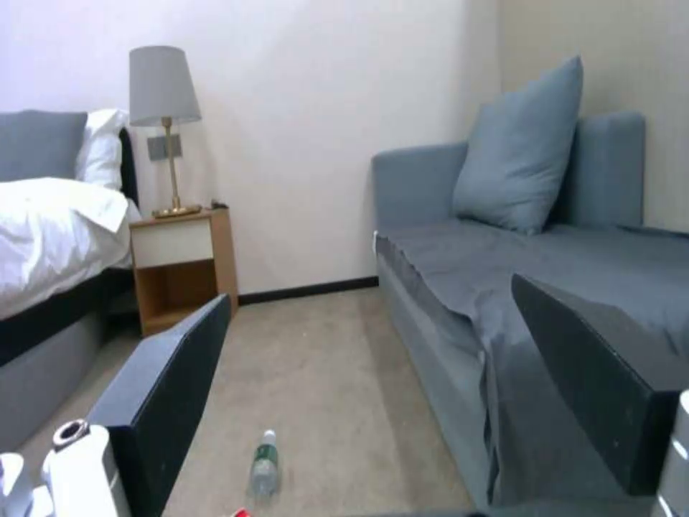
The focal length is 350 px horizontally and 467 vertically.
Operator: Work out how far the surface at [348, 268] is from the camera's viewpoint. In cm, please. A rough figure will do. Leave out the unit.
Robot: 208
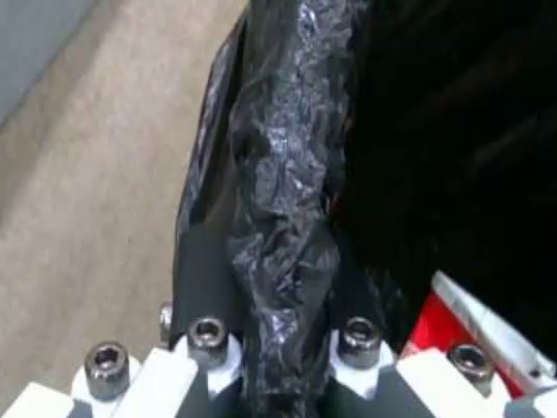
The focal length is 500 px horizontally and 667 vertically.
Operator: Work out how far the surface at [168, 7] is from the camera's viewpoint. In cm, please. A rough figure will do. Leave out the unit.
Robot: 60
